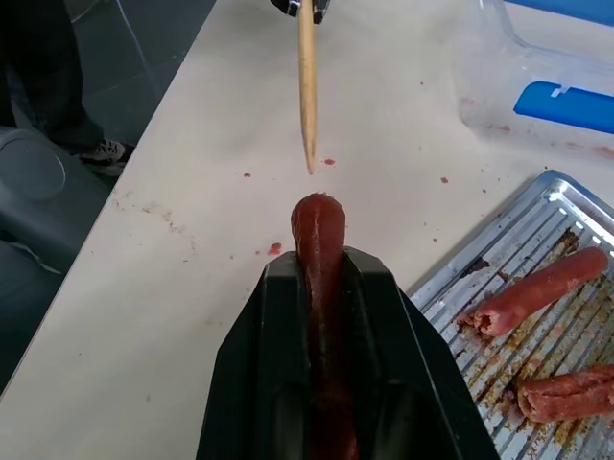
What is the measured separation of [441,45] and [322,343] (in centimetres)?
32.0

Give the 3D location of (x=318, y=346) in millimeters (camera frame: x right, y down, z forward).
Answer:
(3, 23, 74)

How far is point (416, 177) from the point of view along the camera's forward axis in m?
0.233

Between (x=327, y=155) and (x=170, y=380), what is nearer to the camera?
(x=170, y=380)

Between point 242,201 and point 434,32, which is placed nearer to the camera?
point 242,201

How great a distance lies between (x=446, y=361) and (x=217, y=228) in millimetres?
151

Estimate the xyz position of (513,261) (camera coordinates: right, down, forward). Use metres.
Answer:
(0.119, 0.018, 0.209)

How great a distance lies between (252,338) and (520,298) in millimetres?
163

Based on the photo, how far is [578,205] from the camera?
23.8 centimetres

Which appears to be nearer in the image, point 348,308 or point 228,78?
point 348,308

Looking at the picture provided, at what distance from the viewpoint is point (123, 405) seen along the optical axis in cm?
14.6

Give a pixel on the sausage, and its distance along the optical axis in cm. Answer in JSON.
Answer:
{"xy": [318, 249], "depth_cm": 8.5}

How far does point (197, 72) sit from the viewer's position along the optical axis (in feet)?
0.829

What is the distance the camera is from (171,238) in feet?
0.621

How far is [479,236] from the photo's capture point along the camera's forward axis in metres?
0.209

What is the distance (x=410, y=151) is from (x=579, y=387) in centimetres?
15.4

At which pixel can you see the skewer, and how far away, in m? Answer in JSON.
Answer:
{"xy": [307, 86], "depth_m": 0.115}

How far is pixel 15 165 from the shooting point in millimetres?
315

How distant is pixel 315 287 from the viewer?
0.081 metres
